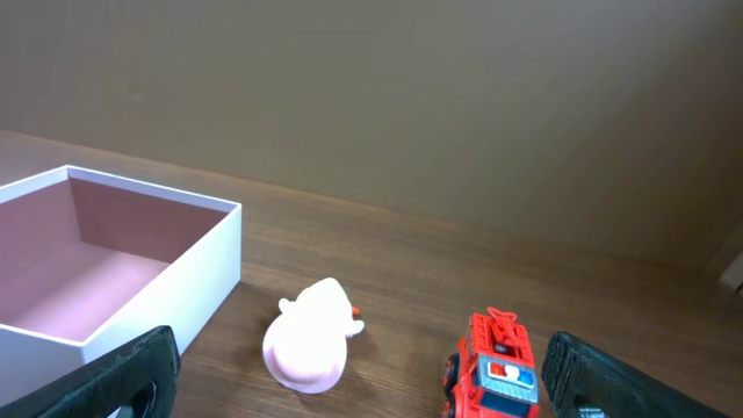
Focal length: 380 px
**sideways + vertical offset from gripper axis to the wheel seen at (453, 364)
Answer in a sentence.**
In the end effector's frame, pointing the fingers straight at the wheel seen at (453, 364) calls for a shift of 70 mm to the right and 177 mm down.

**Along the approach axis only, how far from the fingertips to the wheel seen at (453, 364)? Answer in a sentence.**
The gripper's remaining advance to be level with the wheel seen at (453, 364) is 159 mm.

